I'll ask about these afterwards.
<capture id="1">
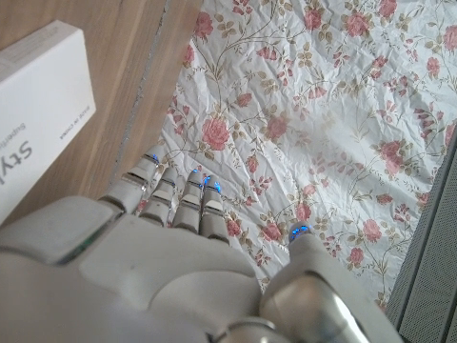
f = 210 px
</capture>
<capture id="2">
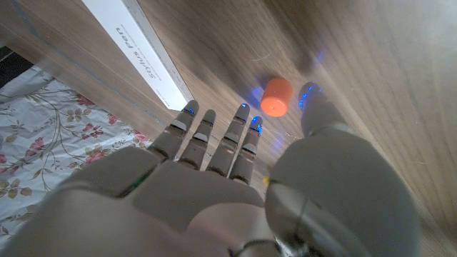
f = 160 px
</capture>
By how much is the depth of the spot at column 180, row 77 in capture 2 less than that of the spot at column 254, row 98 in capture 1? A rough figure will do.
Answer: 382 millimeters
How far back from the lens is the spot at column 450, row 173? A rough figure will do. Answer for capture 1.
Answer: 1308 millimeters
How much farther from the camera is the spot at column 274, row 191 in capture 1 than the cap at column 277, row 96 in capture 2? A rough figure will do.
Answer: 472 millimeters
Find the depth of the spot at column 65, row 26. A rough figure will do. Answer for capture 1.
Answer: 121 millimeters
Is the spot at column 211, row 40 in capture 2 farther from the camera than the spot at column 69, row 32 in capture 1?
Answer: Yes
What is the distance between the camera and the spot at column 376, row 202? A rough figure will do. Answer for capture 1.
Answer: 679 millimeters
